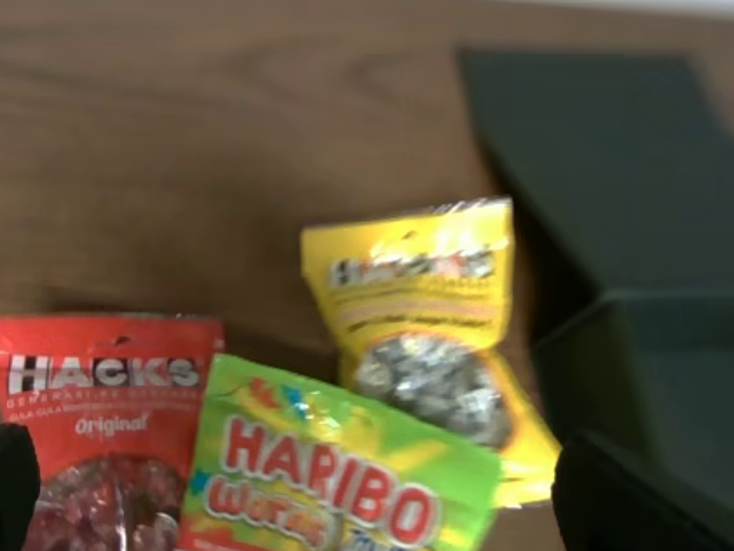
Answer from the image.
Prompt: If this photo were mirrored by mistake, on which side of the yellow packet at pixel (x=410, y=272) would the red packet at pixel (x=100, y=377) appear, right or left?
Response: right

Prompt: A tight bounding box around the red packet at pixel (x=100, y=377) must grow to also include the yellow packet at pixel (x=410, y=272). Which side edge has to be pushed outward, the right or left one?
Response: right

